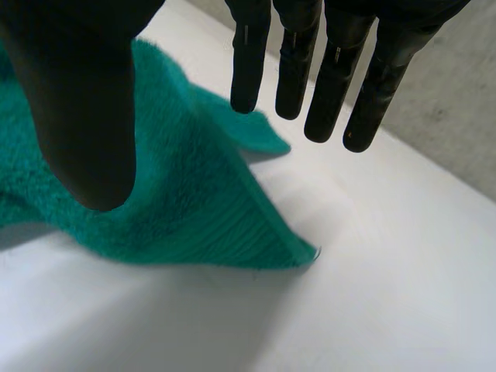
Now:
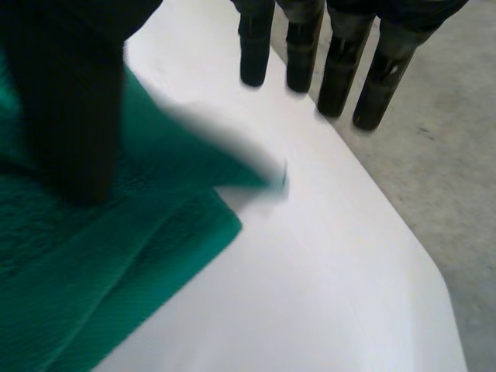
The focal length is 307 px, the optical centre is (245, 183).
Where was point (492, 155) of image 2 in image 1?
out of view
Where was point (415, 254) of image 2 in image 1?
out of view
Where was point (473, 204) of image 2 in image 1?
out of view
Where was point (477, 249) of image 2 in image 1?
out of view
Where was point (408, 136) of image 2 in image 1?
out of view
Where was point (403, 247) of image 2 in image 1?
out of view
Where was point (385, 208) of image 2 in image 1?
out of view
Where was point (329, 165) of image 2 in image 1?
[482, 223]
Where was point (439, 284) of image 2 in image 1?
out of view
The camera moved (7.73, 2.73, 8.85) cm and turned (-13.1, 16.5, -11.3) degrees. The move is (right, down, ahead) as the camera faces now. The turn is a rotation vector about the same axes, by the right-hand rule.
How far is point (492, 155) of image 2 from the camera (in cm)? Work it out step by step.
Same point in image 1: out of view, so can't triangulate
Depth ≈ 44.8 cm
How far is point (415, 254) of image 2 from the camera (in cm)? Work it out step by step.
Same point in image 1: out of view, so can't triangulate
Depth ≈ 49.1 cm
